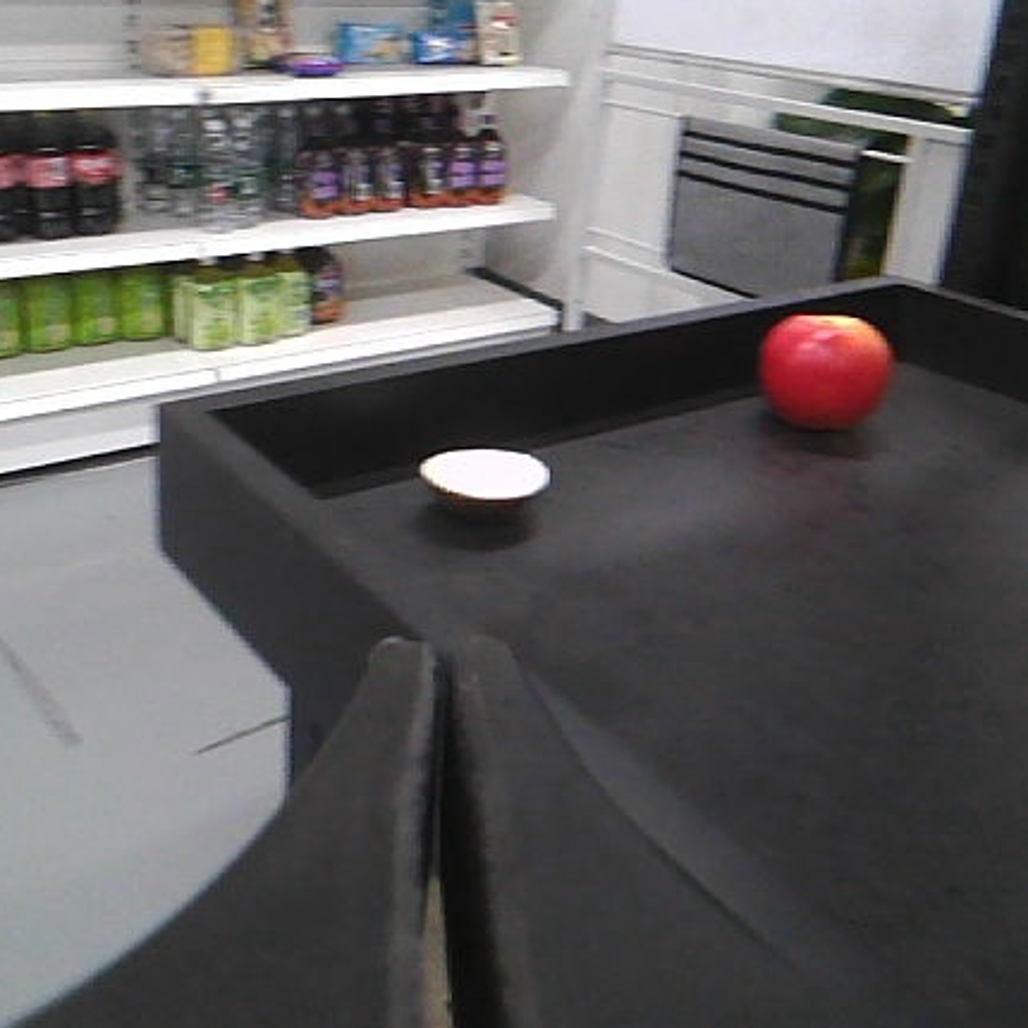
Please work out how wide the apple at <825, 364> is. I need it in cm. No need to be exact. 10 cm
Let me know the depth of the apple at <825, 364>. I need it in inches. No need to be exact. 35 in
